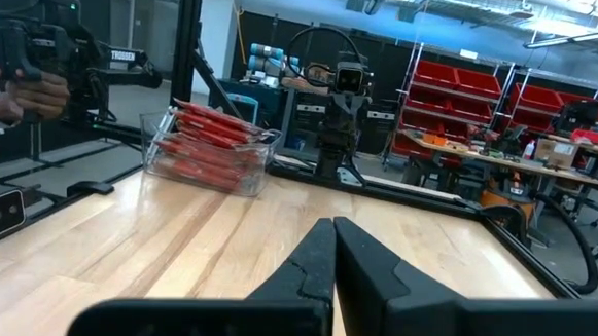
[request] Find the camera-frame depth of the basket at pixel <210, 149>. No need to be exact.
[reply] 0.61 m
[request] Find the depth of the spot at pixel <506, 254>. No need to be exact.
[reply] 0.60 m
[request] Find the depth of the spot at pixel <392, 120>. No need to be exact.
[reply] 0.59 m
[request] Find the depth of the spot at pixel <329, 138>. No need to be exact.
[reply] 0.73 m
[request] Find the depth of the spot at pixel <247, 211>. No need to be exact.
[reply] 0.55 m
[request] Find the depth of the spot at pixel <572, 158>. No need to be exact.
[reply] 2.90 m
